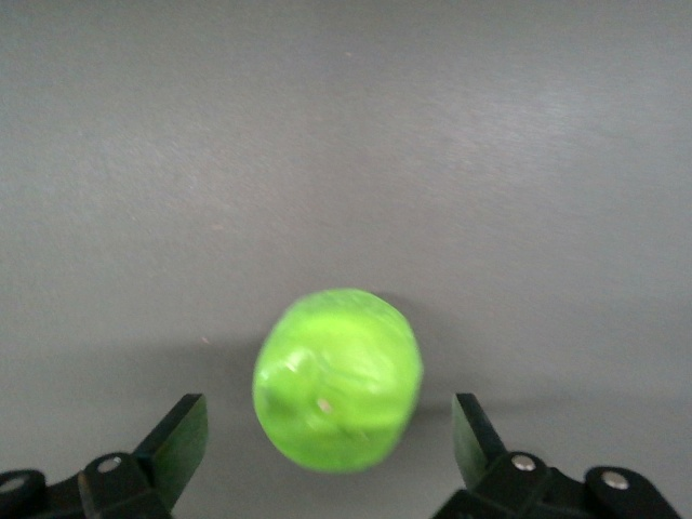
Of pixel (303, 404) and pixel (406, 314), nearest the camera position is pixel (303, 404).
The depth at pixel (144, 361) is 232 millimeters.
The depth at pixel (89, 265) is 235 millimeters.
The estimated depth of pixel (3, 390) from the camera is 240 millimeters.
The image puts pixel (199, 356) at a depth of 230 millimeters.
